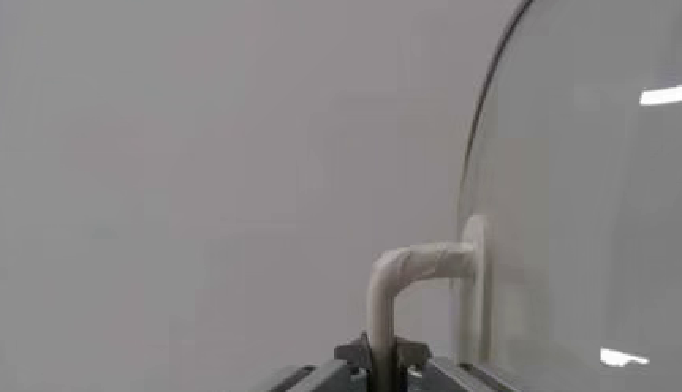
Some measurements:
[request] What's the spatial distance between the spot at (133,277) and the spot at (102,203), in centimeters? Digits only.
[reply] 9.0
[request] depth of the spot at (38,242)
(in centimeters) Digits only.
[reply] 58.0
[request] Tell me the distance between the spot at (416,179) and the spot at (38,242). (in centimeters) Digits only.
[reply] 42.3
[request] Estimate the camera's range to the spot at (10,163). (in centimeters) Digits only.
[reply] 60.2
